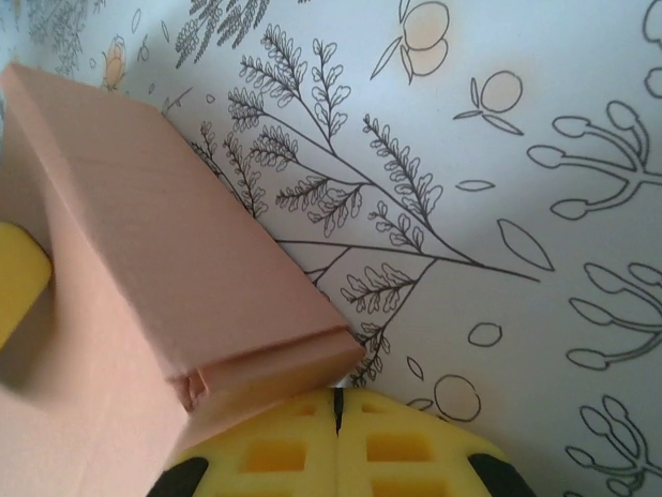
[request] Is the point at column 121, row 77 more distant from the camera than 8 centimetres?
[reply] yes
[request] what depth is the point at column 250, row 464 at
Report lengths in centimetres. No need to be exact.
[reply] 7 centimetres
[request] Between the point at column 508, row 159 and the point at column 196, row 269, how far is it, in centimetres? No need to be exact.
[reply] 6 centimetres
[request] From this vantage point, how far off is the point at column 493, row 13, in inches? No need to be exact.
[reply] 3 inches
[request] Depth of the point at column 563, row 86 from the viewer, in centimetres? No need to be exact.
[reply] 6 centimetres
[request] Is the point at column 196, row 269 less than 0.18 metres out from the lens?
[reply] yes
